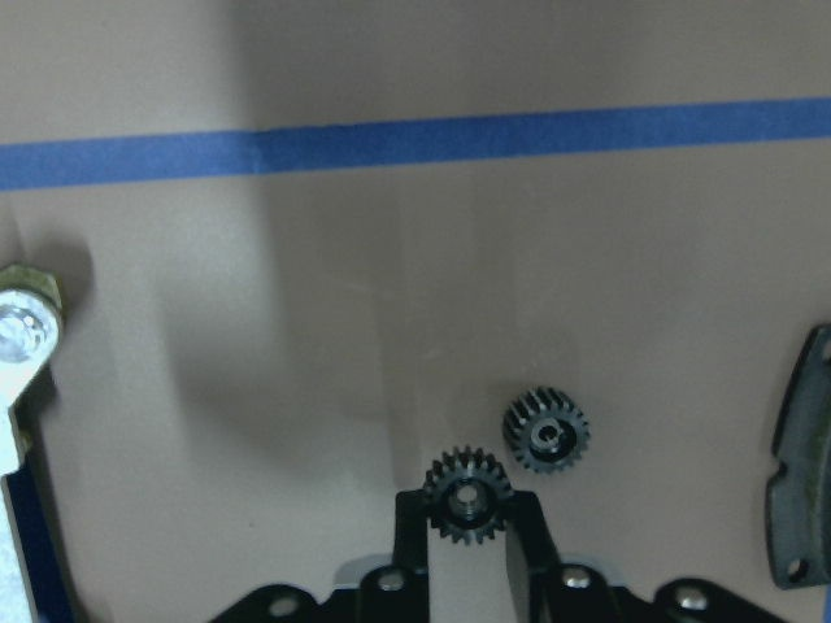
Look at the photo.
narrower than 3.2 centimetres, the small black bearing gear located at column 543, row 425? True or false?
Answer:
true
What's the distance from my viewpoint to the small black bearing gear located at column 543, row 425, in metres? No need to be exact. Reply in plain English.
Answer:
In camera coordinates, the small black bearing gear located at column 543, row 425 has a depth of 0.16 metres.
